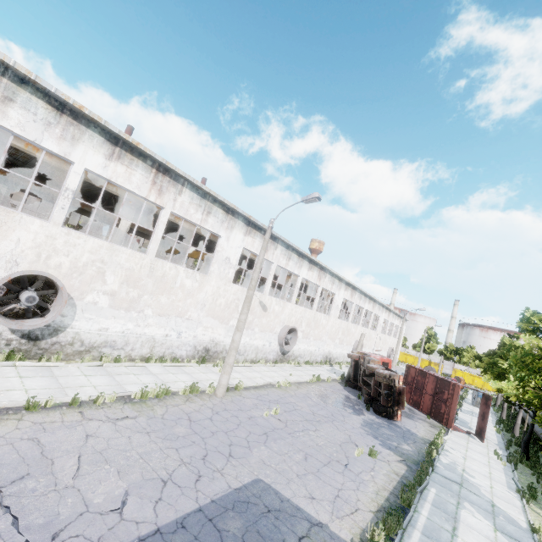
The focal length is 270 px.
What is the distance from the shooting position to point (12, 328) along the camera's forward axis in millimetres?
9703

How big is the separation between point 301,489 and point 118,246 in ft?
39.1

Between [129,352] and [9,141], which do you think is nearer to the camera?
[9,141]

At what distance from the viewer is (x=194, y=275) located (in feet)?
52.6

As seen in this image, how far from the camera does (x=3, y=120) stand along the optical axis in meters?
9.28

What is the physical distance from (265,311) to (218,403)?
10197 mm

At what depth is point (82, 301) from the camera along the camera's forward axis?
11.9 metres

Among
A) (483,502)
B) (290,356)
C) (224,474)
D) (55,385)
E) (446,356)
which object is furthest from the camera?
(446,356)

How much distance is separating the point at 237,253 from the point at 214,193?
4363 mm

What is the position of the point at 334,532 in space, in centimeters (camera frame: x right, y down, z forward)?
(152, 628, 652)

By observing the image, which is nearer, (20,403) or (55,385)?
(20,403)

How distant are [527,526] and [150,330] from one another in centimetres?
1706

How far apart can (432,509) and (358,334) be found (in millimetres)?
30246

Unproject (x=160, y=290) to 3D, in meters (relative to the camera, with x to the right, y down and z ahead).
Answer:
(-5.93, 1.07, 14.55)

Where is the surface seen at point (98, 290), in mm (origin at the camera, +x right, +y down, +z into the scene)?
(-7805, 863, 12273)

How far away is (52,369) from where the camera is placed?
414 inches

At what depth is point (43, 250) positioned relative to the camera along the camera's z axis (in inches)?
417

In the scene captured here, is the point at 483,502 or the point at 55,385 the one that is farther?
the point at 483,502

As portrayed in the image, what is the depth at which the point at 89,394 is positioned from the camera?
9.52m

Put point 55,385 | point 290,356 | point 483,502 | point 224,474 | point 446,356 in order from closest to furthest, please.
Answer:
point 224,474
point 55,385
point 483,502
point 290,356
point 446,356

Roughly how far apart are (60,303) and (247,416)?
890 centimetres

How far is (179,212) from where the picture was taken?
14703 mm

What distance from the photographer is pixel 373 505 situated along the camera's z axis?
802 centimetres
